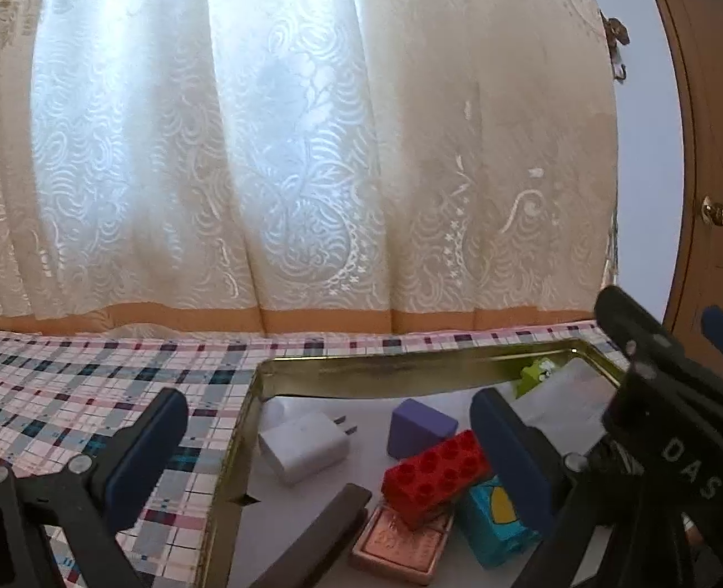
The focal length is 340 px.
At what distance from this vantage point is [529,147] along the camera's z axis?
12.20 inches

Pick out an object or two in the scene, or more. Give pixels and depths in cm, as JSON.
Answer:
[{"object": "white charger plug", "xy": [302, 445], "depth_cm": 19.0}, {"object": "red building brick", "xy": [435, 475], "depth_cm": 15.3}, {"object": "purple block", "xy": [419, 428], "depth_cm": 18.8}, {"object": "gold metal tray", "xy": [371, 367], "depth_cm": 25.6}, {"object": "checked tablecloth", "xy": [60, 386], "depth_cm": 24.4}, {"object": "pink flat box", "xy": [402, 539], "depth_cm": 13.5}]

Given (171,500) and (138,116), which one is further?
(138,116)

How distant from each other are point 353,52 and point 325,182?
13.5 centimetres

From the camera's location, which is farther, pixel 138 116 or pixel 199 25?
pixel 138 116

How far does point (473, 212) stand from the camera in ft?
1.123

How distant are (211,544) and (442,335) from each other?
0.323 metres

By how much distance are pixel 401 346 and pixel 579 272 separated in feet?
0.859

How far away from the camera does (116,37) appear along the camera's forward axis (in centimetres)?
24.6

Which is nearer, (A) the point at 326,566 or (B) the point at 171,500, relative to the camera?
(A) the point at 326,566

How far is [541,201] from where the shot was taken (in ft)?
1.100

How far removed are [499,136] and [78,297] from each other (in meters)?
0.541

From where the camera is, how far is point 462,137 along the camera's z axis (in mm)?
310

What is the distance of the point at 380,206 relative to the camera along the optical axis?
0.334 meters

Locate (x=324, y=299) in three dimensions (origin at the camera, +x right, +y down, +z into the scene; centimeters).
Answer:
(-4.1, 0.6, 37.3)

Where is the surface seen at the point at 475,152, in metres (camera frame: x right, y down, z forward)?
(0.120, -0.144, 0.316)

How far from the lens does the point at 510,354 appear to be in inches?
10.67

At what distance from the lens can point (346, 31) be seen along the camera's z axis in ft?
0.828
